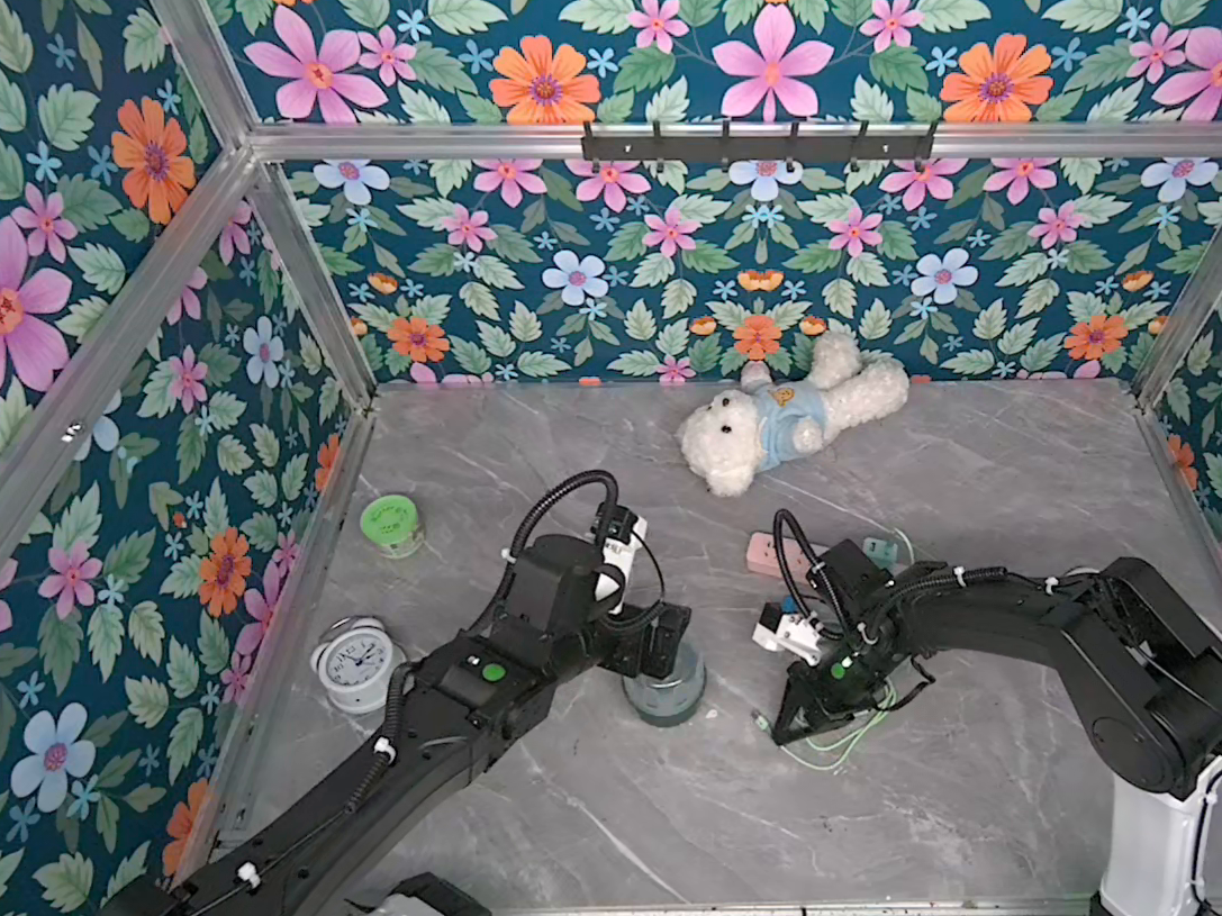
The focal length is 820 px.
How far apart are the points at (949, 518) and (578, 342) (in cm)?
58.1
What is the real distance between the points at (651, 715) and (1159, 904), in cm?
47.5
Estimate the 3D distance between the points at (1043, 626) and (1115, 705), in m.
0.06
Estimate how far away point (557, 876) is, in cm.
81.2
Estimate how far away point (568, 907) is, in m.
0.80
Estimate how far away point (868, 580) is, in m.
0.81
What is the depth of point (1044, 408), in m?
1.21
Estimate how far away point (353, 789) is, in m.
0.49
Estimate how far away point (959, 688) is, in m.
0.93
